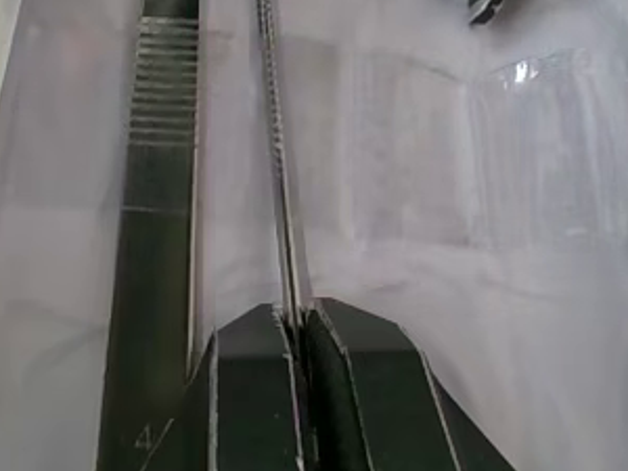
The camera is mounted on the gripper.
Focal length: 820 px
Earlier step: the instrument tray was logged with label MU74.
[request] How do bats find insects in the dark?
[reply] Many bats use echolocation, making calls and listening for the echoes.
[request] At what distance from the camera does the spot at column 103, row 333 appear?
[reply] roughly 104 mm
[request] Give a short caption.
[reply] Gripper jaws around a thin metal tool
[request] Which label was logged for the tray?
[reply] MU74
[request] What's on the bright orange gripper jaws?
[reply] The gripper jaws are black, not orange.
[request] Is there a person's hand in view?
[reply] No, none is visible.
